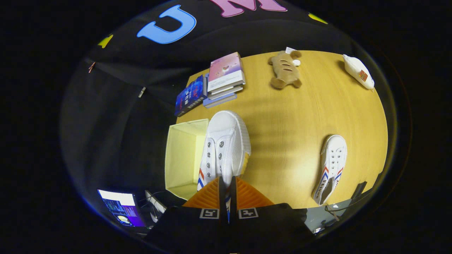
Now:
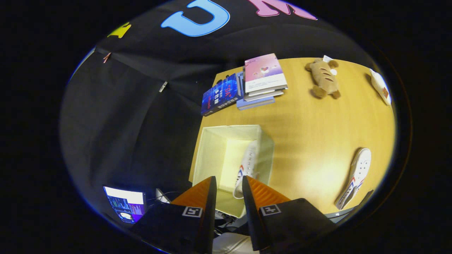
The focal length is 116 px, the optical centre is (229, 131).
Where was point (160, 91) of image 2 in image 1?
[139, 96]
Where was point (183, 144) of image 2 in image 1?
[164, 145]
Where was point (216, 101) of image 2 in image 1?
[186, 102]
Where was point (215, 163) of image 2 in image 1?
[186, 160]
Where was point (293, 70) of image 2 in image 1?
[257, 66]
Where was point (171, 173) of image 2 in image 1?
[156, 174]
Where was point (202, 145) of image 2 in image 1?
[170, 142]
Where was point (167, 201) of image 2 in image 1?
[157, 201]
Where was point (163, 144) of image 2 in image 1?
[145, 146]
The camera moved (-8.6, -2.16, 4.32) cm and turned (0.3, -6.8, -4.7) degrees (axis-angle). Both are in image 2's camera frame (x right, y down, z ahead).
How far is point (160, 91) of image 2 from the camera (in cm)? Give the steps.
Match in image 1: (139, 96)
Lens distortion: too large to triangulate
Depth by eye ≈ 82.1 cm
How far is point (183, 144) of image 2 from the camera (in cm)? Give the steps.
Match in image 1: (164, 145)
Lens distortion: too large to triangulate
Depth by eye ≈ 96.3 cm
